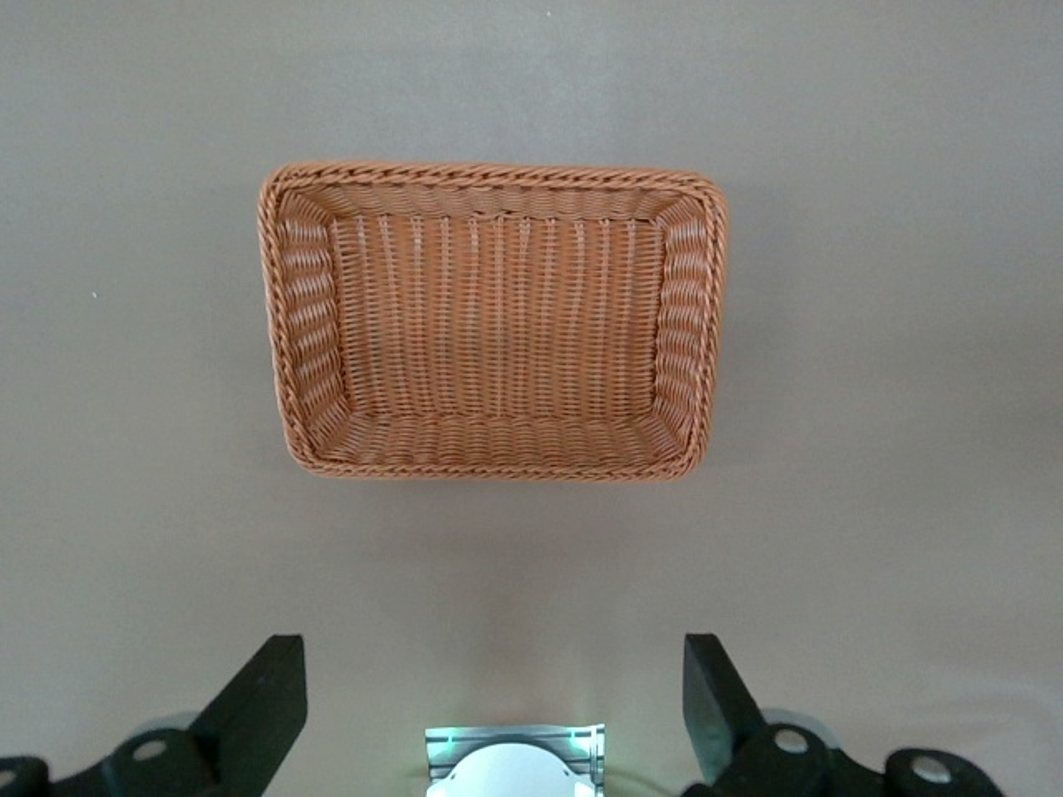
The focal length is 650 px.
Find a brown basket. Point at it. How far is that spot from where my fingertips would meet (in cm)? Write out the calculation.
Where the fingertips would meet: at (496, 649), depth ≈ 16.4 cm
Brown basket: at (482, 319), depth ≈ 54.5 cm
Forward = object depth - fingertip depth = 54.5 - 16.4 = 38.1 cm
Right of the fingertips ≈ -3.6 cm
Down from the fingertips ≈ -13.5 cm
Straight-line distance = sqrt(forward^2 + right^2 + down^2) = sqrt(38.1^2 + (-3.6)^2 + (-13.5)^2) = 40.6 cm
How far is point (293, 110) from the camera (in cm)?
49.8
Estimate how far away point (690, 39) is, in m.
0.491
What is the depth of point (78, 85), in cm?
48.9
